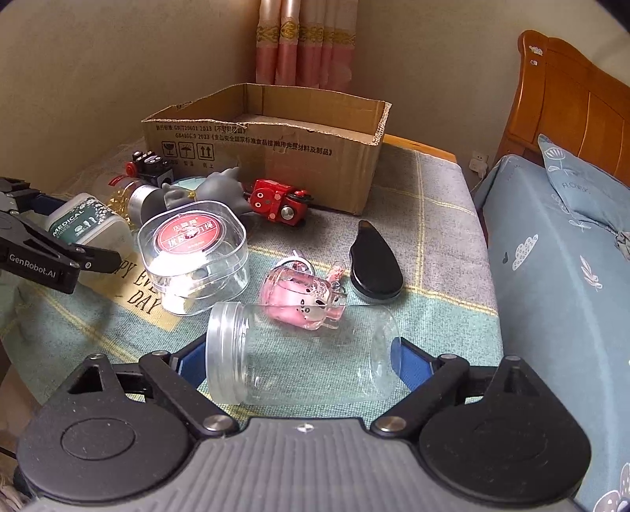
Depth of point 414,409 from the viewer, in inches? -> 2.4
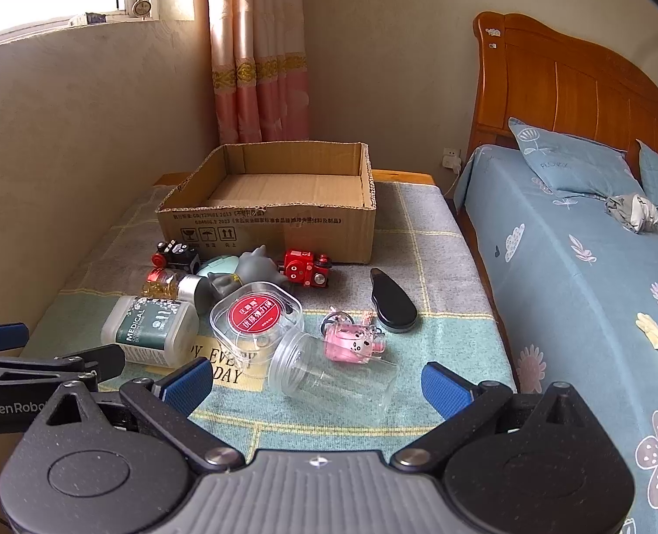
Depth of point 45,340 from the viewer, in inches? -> 11.1
